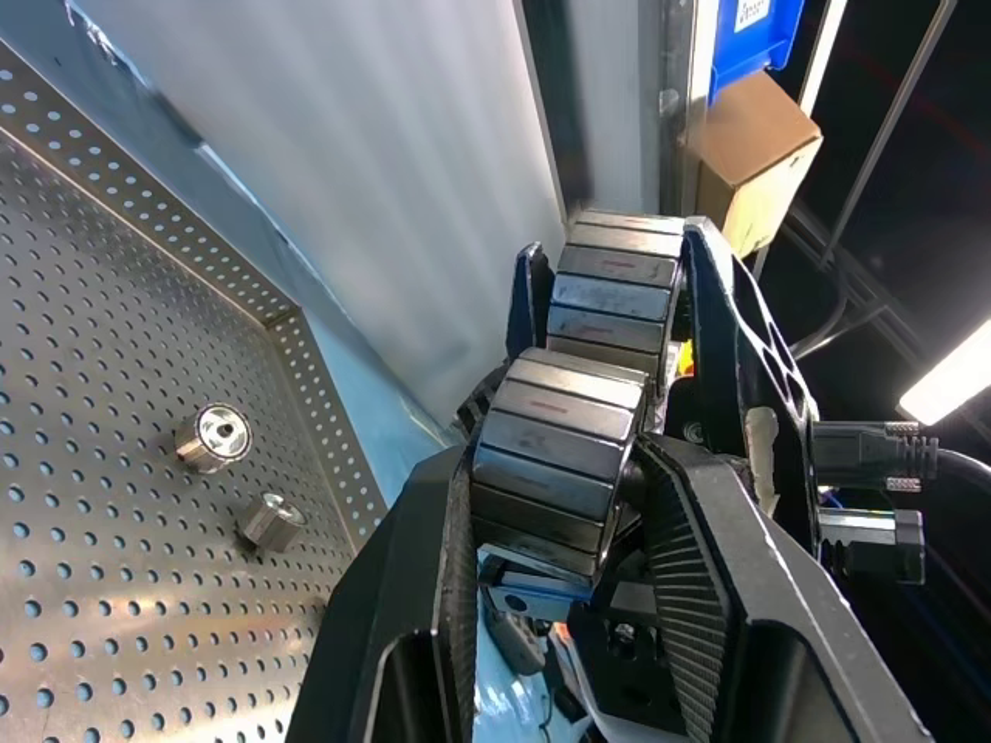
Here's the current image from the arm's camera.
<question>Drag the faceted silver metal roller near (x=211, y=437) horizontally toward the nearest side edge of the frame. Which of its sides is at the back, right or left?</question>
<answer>right</answer>
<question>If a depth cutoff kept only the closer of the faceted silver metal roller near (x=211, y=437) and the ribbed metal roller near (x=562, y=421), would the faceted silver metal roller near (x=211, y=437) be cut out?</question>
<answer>yes</answer>
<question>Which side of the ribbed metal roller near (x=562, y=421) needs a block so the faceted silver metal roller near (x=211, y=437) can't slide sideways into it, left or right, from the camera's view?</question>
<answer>left</answer>
